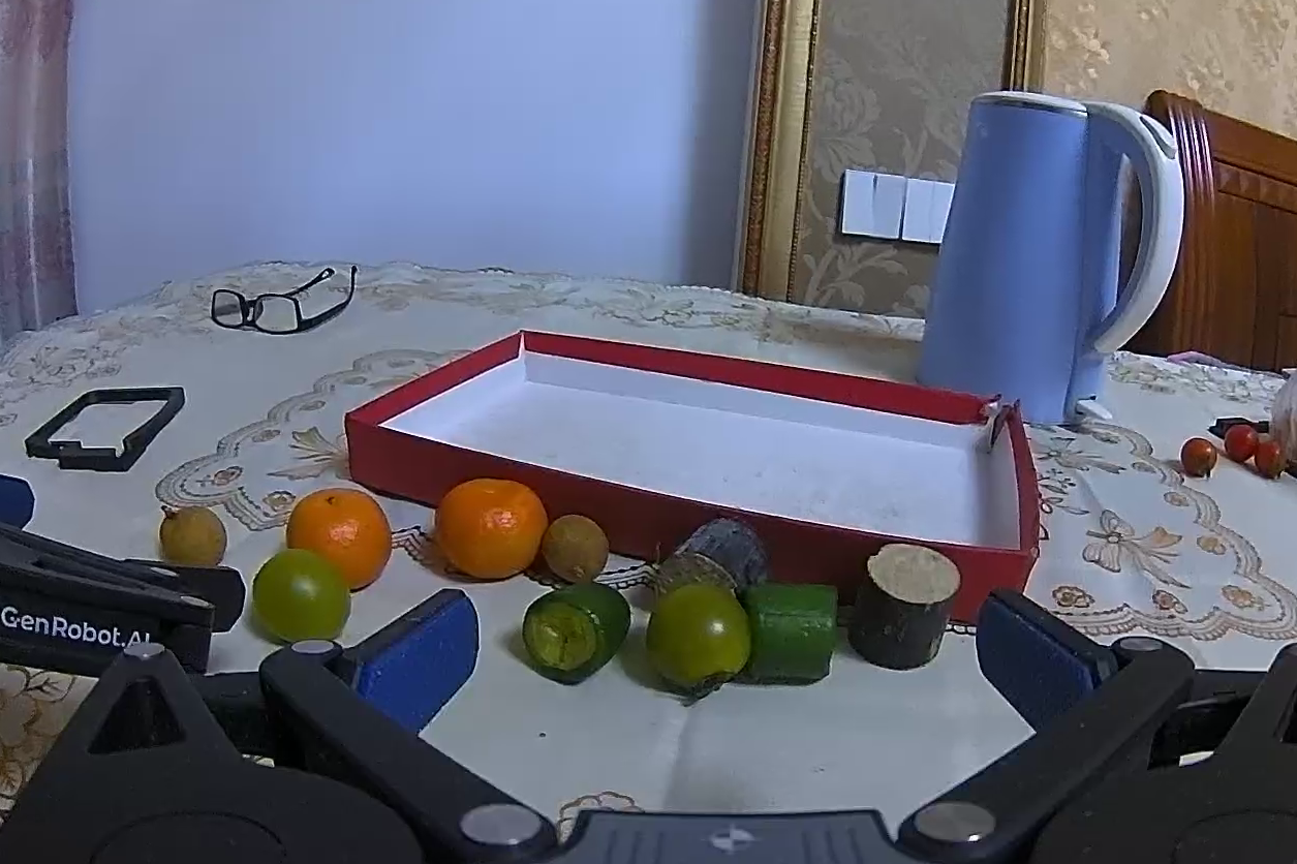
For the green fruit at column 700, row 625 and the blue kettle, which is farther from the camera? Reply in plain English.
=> The blue kettle.
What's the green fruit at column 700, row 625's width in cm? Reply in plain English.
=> Roughly 3.3cm.
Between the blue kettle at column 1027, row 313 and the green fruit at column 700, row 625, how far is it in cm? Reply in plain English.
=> I get 36.7cm.
